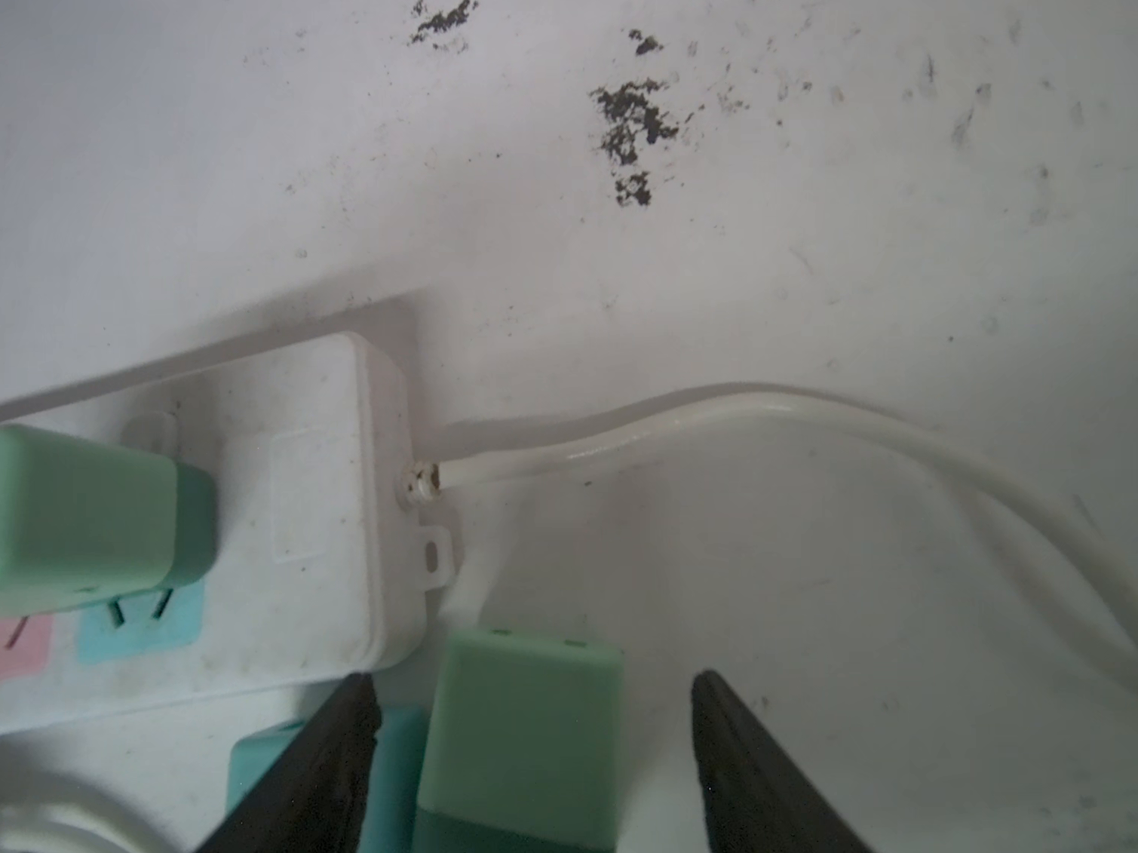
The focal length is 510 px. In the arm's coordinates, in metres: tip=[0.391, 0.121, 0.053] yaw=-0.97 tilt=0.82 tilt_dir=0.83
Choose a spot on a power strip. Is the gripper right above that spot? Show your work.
Power strip: at (306, 608)
Going straight down, the gripper lands at: (541, 684)
Offset right in the picture ~ -0.052 m
Offset up in the picture ~ 0.014 m
Picture right, in the arm's axes = (cos(yaw), sin(yaw)) = (cos(-0.97), sin(-0.97)) = (0.565, -0.825)
Picture up, in the arm's axes = (-sin(yaw), cos(yaw)) = (0.825, 0.565)
Move = offset right * picture right + offset up * picture up = -0.052 * (0.565, -0.825) + 0.014 * (0.825, 0.565) = (-0.018, 0.051) m
Goal = tip + move = (0.391, 0.121) + (-0.018, 0.051) = (0.373, 0.172) m
Distance to move = sqrt((-0.018)**2 + 0.051**2) = 0.054 m
Lined up (within 0.02 m)? 0.054 >= 0.02, so no
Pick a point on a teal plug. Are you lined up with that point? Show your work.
Teal plug: at (15, 520)
Going straight down, the gripper lands at: (541, 684)
Offset right in the picture ~ -0.073 m
Offset up in the picture ~ 0.027 m
Picture right, in the arm's axes = (cos(yaw), sin(yaw)) = (cos(-0.97), sin(-0.97)) = (0.565, -0.825)
Picture up, in the arm's axes = (-sin(yaw), cos(yaw)) = (0.825, 0.565)
Move = offset right * picture right + offset up * picture up = -0.073 * (0.565, -0.825) + 0.027 * (0.825, 0.565) = (-0.019, 0.075) m
Goal = tip + move = (0.391, 0.121) + (-0.019, 0.075) = (0.372, 0.196) m
Distance to move = sqrt((-0.019)**2 + 0.075**2) = 0.077 m
Lined up (within 0.02 m)? 0.077 >= 0.02, so no
